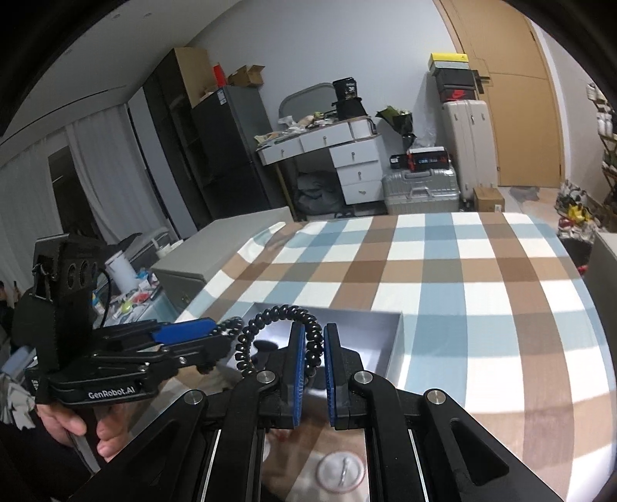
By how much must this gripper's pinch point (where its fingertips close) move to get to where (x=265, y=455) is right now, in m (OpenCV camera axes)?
(-0.048, 0.143, 0.045)

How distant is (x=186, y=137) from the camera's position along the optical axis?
79.80 inches

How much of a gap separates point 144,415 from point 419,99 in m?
2.266

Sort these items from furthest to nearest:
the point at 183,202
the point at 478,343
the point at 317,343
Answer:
1. the point at 183,202
2. the point at 478,343
3. the point at 317,343

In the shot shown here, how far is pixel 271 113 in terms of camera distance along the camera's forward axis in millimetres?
1968

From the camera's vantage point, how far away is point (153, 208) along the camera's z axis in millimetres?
2779

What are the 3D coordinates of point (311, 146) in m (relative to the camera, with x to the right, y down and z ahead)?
(-0.028, -0.901, 1.595)

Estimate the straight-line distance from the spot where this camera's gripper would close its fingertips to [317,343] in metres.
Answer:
0.013

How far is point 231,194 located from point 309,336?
233.9 cm

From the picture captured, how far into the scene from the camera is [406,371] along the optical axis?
216 millimetres

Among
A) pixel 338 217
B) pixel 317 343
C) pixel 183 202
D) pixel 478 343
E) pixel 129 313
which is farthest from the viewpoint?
pixel 183 202

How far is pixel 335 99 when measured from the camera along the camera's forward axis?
5.374 feet

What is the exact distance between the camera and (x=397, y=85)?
4.659ft

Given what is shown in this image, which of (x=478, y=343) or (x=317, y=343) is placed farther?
(x=478, y=343)

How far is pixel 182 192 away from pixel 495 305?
10.154ft

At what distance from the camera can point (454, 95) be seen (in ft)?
3.427

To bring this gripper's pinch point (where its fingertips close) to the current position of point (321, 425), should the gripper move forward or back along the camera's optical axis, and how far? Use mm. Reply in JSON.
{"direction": "forward", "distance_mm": 64}

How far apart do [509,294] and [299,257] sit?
0.399 meters

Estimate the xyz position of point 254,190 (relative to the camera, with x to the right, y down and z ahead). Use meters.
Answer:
(-0.545, -0.703, 2.018)

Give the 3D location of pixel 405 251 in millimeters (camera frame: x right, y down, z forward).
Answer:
(160, -29, 400)

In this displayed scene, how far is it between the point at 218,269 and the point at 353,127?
1.420 m

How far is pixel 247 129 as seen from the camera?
1.766m

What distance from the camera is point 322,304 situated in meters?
0.351

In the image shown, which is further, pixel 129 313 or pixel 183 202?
pixel 183 202

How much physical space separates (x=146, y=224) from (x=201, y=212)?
1.024 metres

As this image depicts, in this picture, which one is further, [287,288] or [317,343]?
[287,288]

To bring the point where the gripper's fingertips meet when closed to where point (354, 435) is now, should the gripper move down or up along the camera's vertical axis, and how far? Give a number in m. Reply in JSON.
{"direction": "down", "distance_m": 0.114}
